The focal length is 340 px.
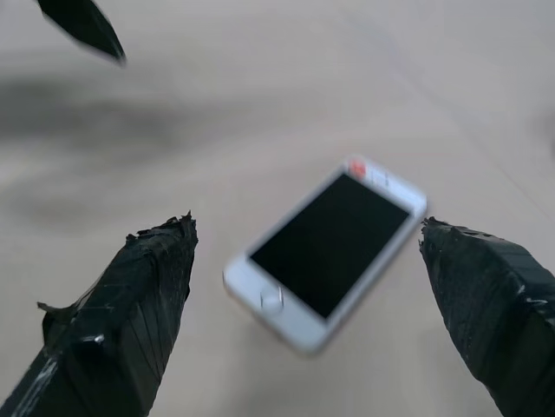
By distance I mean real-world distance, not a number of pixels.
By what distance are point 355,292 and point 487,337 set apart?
0.085 m

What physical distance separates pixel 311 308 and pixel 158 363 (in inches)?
3.30

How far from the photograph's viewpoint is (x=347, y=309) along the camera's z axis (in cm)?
14.6

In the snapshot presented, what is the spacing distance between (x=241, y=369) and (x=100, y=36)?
6.86 inches

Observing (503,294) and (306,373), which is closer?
(503,294)

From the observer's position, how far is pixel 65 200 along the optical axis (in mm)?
176

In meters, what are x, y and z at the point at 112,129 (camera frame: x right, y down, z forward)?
(-0.100, -0.049, 0.212)

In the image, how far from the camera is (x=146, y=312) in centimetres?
6.5

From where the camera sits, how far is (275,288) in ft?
0.505

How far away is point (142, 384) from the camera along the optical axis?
0.223 ft

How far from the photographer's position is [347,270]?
16.1cm

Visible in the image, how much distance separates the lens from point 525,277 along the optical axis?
6.2 cm

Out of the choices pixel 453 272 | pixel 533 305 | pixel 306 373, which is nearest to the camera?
pixel 533 305

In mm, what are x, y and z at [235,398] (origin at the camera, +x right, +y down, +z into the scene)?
(-13, 64, 114)

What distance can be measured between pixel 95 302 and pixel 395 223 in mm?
154

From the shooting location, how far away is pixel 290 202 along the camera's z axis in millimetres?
185

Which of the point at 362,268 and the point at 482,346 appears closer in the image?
the point at 482,346
